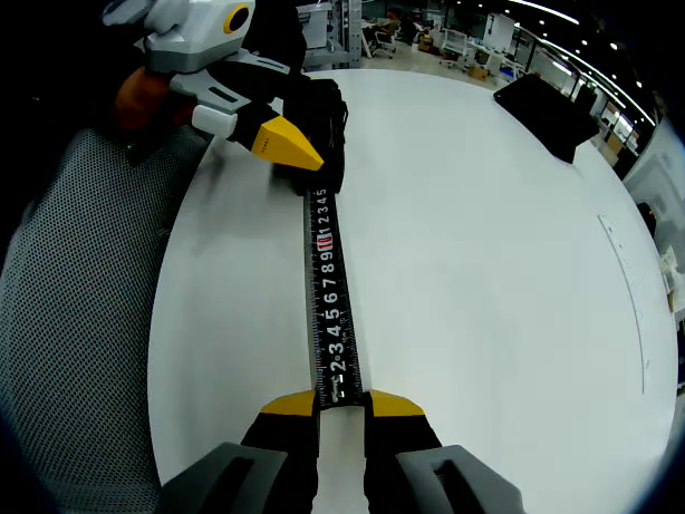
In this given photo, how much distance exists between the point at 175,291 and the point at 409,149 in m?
0.254

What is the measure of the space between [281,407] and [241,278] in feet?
0.341

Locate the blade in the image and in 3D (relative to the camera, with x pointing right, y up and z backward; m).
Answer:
(330, 303), at (-0.006, -0.026, -0.128)

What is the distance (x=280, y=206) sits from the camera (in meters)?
0.189

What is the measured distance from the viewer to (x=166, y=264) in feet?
0.549

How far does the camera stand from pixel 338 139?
0.175 meters

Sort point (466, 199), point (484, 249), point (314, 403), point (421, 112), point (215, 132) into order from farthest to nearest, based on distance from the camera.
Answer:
point (421, 112) → point (466, 199) → point (484, 249) → point (215, 132) → point (314, 403)

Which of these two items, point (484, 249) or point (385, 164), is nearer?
point (484, 249)

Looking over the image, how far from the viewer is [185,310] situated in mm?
147

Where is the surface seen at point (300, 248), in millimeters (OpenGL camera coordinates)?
(-30, 7, -169)

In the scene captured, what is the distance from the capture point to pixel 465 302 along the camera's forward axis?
0.144 metres

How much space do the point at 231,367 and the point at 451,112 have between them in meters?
0.396

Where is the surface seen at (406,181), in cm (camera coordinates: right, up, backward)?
(5.7, 6.8, -19.8)

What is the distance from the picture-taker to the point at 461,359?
12.7cm

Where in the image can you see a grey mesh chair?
(63, 326)

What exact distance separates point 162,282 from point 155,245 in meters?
0.058

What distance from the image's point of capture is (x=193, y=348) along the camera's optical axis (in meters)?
0.133

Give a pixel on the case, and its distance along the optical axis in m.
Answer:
(324, 119), 0.167 m

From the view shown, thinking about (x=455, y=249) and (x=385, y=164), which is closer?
(x=455, y=249)

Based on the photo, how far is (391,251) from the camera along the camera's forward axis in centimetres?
16.5
